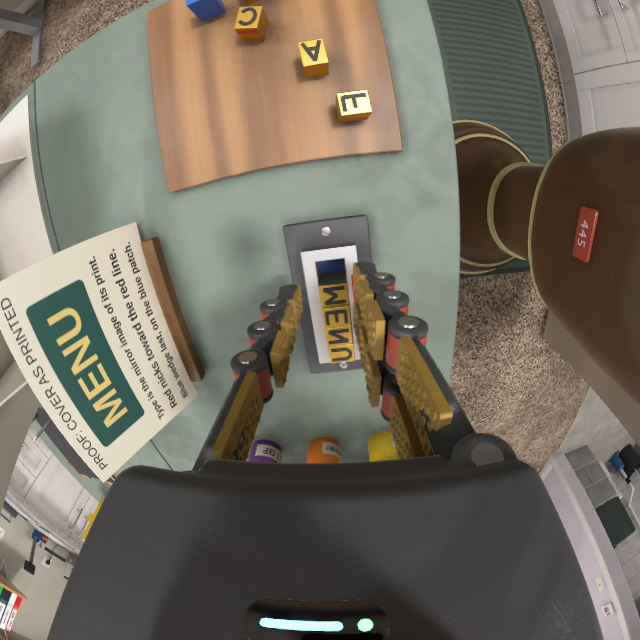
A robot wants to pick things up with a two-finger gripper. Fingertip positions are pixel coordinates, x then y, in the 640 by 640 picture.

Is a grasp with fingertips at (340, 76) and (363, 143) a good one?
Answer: Yes

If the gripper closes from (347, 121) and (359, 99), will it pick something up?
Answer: No

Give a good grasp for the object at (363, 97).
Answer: [[322, 113], [382, 106]]

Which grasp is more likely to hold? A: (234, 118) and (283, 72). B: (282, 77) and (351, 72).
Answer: B

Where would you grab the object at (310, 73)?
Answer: [[288, 67], [341, 58]]

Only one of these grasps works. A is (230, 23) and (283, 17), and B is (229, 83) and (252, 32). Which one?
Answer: A

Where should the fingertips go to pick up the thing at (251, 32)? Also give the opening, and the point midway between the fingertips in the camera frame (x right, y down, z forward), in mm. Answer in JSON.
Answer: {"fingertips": [[230, 28], [279, 29]], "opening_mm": 41, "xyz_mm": [-51, -228, 146]}

